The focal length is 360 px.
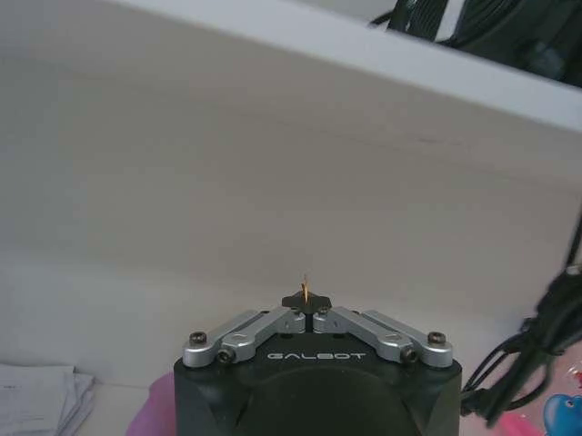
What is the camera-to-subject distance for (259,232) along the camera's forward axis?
0.44 meters

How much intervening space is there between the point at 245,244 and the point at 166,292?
113 millimetres

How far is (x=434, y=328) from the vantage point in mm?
491

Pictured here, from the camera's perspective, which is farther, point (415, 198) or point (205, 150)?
point (415, 198)

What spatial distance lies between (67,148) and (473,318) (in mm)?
562

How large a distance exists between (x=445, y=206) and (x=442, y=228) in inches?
1.17

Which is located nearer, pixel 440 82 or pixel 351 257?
pixel 440 82

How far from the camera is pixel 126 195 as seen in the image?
1.341 ft

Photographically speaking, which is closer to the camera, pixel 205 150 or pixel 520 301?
pixel 205 150

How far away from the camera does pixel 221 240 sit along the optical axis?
1.425 ft

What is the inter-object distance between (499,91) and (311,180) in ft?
0.92

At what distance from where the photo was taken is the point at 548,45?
213 millimetres

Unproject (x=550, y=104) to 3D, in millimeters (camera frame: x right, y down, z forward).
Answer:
(128, -57, 172)

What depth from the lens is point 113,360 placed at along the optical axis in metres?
0.43

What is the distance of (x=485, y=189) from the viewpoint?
48.0 centimetres

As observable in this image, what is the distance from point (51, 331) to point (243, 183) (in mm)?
285

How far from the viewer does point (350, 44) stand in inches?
6.05

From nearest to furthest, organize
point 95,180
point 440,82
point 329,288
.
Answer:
point 440,82 < point 95,180 < point 329,288

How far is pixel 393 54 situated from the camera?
15.7cm

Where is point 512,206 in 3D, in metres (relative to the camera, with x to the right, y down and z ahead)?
(0.312, -0.019, 0.489)

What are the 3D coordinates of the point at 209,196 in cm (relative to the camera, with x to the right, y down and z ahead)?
(-9.2, -2.9, 42.3)

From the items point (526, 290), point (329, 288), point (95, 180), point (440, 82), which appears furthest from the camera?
point (526, 290)

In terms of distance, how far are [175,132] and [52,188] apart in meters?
0.15
